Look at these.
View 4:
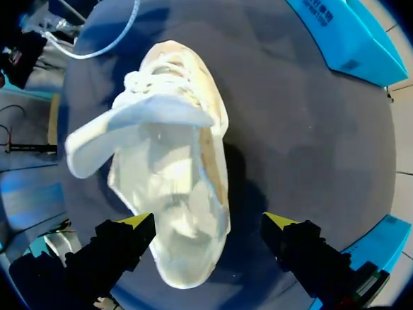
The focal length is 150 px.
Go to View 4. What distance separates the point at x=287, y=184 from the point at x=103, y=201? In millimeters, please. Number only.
318
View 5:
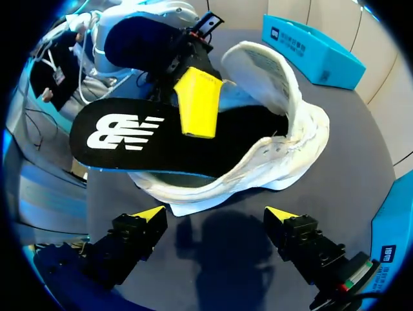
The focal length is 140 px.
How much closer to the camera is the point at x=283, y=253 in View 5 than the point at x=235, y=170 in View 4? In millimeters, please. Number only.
138
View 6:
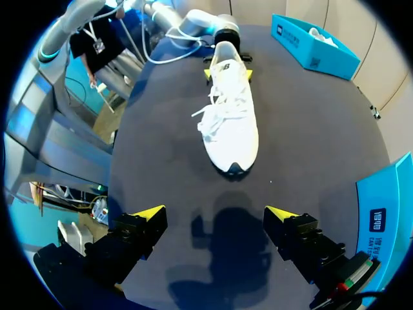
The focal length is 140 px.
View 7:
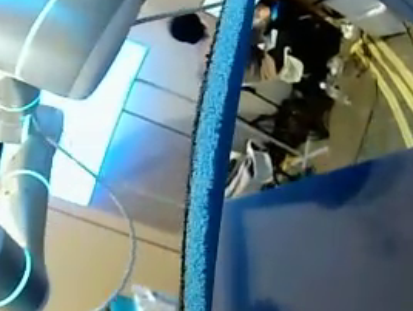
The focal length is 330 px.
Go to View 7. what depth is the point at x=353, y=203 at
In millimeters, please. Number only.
441
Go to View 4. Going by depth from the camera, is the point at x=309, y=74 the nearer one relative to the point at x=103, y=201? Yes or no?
Yes.
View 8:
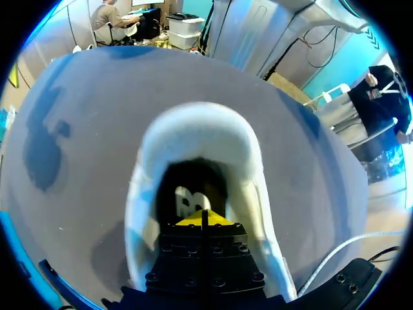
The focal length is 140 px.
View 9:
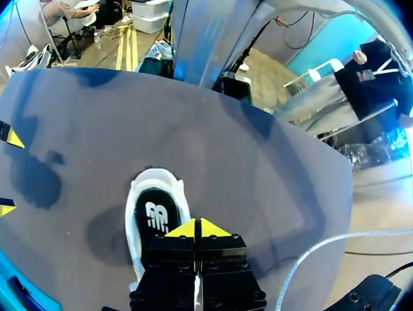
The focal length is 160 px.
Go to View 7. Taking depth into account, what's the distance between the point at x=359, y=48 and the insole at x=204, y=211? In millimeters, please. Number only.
2334
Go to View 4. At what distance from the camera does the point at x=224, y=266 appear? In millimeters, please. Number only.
205
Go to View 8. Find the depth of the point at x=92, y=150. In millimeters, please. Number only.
138
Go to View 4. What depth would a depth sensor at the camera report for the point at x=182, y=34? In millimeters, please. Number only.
206
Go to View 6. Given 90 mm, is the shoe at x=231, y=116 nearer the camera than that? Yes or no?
No.
